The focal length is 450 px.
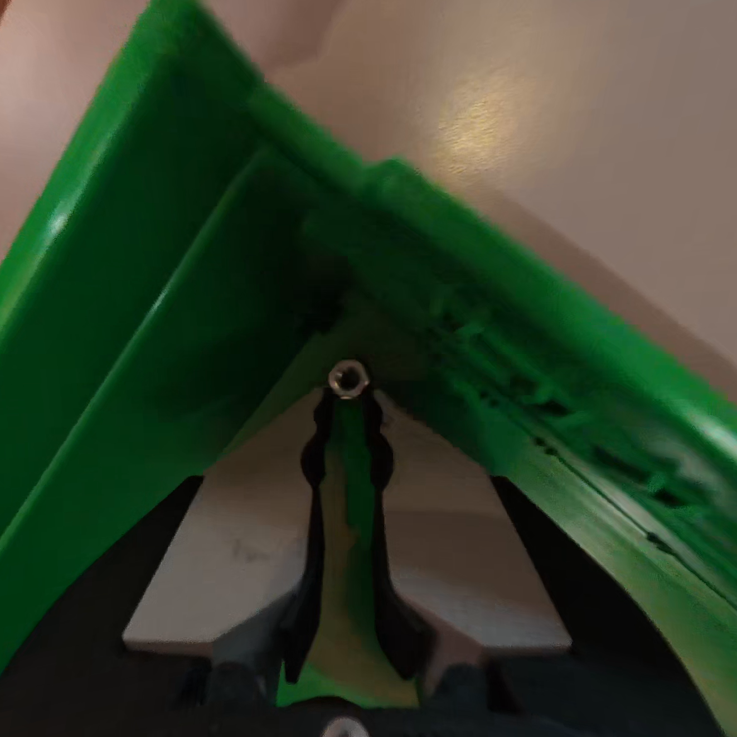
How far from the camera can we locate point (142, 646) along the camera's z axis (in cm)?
5.7

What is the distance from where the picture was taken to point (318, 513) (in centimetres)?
8.2

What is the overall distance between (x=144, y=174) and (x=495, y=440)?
0.123 metres

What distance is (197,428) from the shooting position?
13.4cm

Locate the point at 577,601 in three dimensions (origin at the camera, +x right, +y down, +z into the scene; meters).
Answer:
(0.032, 0.037, 0.066)

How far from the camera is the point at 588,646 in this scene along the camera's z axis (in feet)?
0.196

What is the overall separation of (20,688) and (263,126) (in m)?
0.084

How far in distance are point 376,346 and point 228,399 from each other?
0.052 m

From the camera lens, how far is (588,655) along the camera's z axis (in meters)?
0.058

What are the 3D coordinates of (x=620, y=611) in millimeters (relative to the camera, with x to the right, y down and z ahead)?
(38, 38, 65)

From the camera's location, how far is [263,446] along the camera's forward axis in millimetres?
102

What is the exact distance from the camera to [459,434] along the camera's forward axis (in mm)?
153

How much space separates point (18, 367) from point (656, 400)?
0.091 m

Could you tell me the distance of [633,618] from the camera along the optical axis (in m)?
0.064

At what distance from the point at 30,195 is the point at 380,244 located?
0.176m

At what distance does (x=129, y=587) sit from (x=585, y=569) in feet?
0.245

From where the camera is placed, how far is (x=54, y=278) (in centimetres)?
6.7

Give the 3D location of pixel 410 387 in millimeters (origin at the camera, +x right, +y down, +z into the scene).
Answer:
(14, 8, 156)
